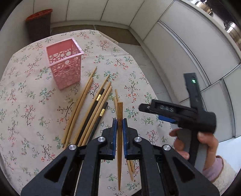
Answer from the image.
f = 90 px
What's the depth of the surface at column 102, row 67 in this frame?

11.5 in

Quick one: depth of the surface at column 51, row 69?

5.2 in

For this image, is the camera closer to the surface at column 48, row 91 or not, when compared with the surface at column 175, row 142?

no

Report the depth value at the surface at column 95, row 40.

13.0 in

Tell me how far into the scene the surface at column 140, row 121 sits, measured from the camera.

10.4 in

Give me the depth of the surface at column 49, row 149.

5.6 in

